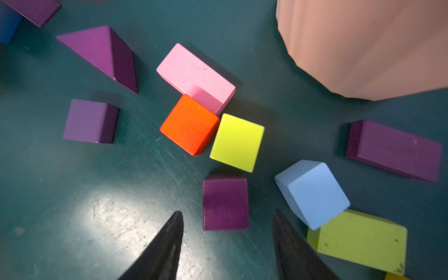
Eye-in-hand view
Q: If a finger tracing straight across the picture must touch the yellow block seen at (237, 143) before the cube seen at (316, 198), does it start from the left or right?
A: left
Q: To drag the cube seen at (316, 198) toward the centre of the photo, which way should it be pulled, left or right?
A: left
Q: With x increasing rightward in the image, would sorting the list [the purple brick seen at (402, 153), the yellow block seen at (237, 143)] by descending x leave it unchanged?
A: yes
Q: Taking image rows numbered from the bottom, is the row of the cube seen at (316, 198) minus the row of the purple brick seen at (402, 153) positive or negative?
A: negative
Q: Suppose a haze effect is added that grows stronger toward the bottom of the picture; which of the yellow block seen at (237, 143) or the cube seen at (316, 198) looks hazier?
A: the cube
